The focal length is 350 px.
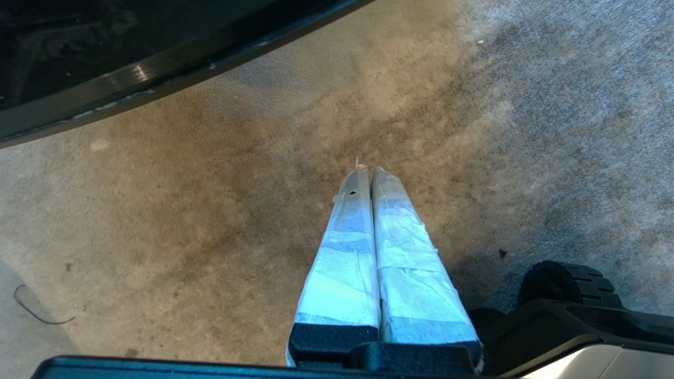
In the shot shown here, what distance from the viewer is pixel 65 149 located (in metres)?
0.510

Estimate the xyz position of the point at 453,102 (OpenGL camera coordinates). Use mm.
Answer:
(168, 124, -496)

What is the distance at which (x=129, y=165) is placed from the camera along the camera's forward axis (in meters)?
0.514

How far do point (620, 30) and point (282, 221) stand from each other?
55.0cm

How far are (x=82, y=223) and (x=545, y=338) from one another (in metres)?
0.636

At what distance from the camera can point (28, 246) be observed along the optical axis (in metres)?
0.537

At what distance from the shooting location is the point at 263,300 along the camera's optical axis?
1.805 ft

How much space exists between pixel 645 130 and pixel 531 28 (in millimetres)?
229

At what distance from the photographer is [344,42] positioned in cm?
48.3

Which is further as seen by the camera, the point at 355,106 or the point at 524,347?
the point at 355,106

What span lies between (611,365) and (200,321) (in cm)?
53.5

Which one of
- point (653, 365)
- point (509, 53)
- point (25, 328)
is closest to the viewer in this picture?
point (653, 365)

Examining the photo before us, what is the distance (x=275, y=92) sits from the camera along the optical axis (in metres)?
0.495

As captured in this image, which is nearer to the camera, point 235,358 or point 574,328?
point 574,328

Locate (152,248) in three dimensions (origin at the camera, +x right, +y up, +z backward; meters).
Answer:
(-0.289, -0.093, -0.536)

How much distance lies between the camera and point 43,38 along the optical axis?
74mm

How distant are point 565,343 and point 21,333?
781 mm

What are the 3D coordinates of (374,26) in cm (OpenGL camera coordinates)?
(5.2, 22.5, -47.9)

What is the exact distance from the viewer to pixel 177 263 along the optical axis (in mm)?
540

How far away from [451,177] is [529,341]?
0.248 m

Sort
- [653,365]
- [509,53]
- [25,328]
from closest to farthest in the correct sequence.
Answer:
[653,365] < [509,53] < [25,328]

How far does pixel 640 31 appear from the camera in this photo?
0.478 meters

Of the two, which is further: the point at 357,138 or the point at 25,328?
the point at 25,328
